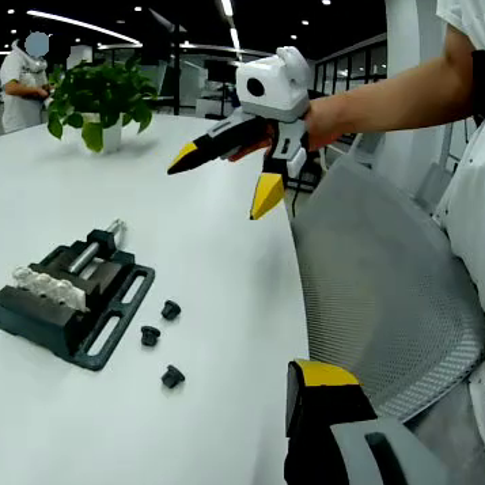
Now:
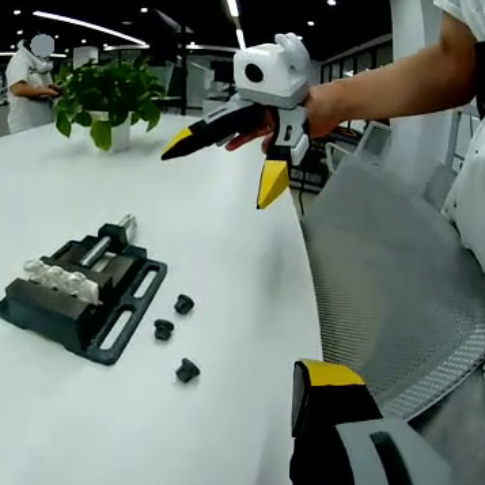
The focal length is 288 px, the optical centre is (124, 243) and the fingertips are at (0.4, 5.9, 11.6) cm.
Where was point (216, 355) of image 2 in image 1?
[201, 361]
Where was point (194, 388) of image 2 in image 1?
[179, 394]
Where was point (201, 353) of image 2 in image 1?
[186, 360]
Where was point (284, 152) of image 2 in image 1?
[280, 165]
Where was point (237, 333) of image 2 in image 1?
[224, 339]
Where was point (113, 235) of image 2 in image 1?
[101, 241]
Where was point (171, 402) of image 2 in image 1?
[162, 407]
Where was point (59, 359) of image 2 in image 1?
[48, 364]
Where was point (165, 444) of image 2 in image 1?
[152, 449]
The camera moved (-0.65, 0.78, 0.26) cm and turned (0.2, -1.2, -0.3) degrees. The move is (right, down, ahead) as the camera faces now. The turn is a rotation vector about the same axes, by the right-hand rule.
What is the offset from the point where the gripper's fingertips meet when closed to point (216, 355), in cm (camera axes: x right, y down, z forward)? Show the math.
Same point in image 1: (201, 361)
Lens distortion: too large to triangulate
Depth ≈ 23.4 cm
Right of the camera ≈ 8.2 cm
Down from the camera ≈ 10.0 cm
From the fingertips = (right, down, depth) - fingertips = (8.2, 10.0, 23.4) - (0.4, 5.9, 11.6) = (7.8, 4.1, 11.8) cm
Between the fingers? no
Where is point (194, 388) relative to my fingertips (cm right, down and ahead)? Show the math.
Same point in image 1: (179, 394)
Lens distortion: too large to triangulate
Depth ≈ 20.5 cm
Right of the camera ≈ 5.6 cm
Down from the camera ≈ 11.7 cm
From the fingertips = (right, down, depth) - fingertips = (5.6, 11.7, 20.5) - (0.4, 5.9, 11.6) = (5.2, 5.8, 8.9) cm
Between the fingers? no
